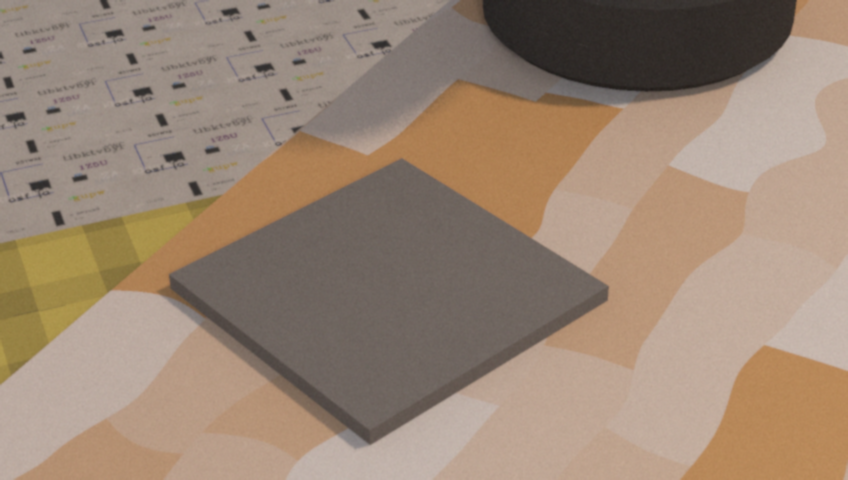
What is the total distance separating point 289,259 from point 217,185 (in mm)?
1520

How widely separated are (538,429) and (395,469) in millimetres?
37

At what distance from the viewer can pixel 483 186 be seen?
0.493 metres

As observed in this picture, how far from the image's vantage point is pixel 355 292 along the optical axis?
1.463 ft

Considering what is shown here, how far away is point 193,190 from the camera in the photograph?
6.415 ft

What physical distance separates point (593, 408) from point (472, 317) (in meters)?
0.041

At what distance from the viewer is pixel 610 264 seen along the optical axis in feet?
1.518

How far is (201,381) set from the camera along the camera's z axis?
0.426 metres

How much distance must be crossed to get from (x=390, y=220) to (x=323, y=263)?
2.6 cm

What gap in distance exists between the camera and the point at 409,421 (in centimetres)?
41.3

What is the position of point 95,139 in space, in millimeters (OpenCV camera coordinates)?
(-391, -120, 2043)

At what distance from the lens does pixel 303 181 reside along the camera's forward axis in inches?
19.53

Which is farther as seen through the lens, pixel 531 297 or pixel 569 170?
pixel 569 170

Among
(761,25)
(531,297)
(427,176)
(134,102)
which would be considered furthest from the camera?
(134,102)

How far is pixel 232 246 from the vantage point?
46.3cm

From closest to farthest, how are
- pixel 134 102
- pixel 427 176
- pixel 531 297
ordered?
pixel 531 297 → pixel 427 176 → pixel 134 102

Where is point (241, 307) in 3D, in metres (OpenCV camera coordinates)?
(-0.047, 0.017, 0.441)

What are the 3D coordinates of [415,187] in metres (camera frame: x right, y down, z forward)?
(-0.002, -0.015, 0.484)

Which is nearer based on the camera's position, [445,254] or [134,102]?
[445,254]

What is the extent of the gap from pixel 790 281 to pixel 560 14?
11.9cm

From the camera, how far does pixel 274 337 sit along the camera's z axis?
1.415 ft

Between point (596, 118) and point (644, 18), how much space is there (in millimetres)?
33
